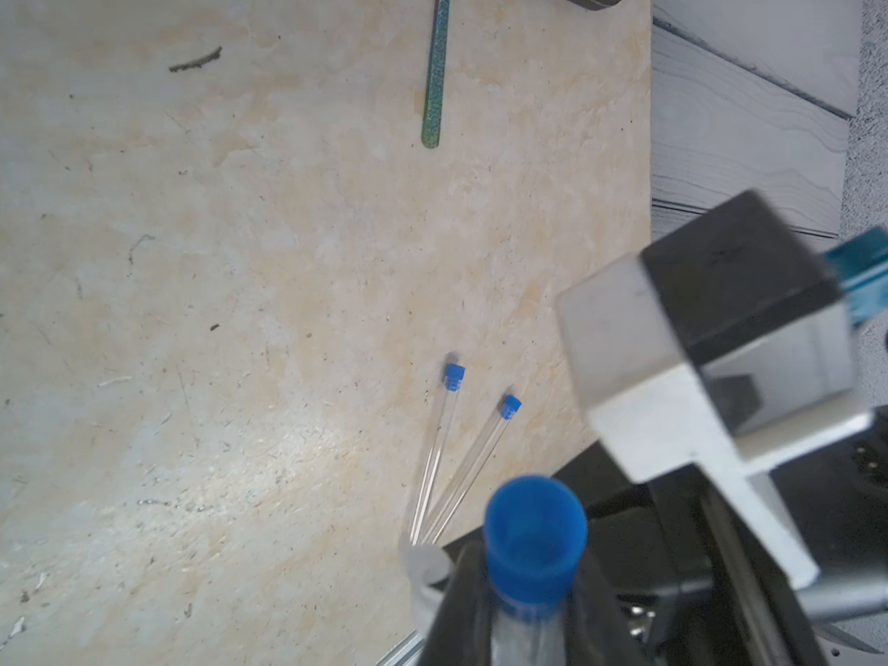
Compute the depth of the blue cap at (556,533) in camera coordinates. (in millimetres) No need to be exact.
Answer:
roughly 73 mm
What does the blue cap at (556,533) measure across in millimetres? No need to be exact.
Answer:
roughly 15 mm
